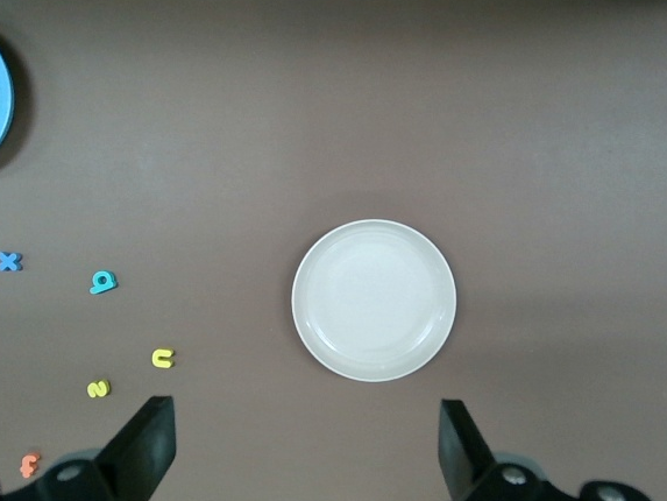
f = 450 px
The spot at pixel <238, 119> is at a depth of 55.7 centimetres.
From the viewpoint of this photo, the spot at pixel <336, 176> is 55.7 centimetres away.
The estimated depth of the spot at pixel <100, 380> from the camera is 58.9 centimetres.
The spot at pixel <428, 58> has a depth from the camera of 54.3 centimetres.
The image puts the spot at pixel <574, 87> at a depth of 53.8 centimetres.
The actual distance between the spot at pixel <336, 176> and the spot at pixel <23, 233> is close to 40.8 centimetres.
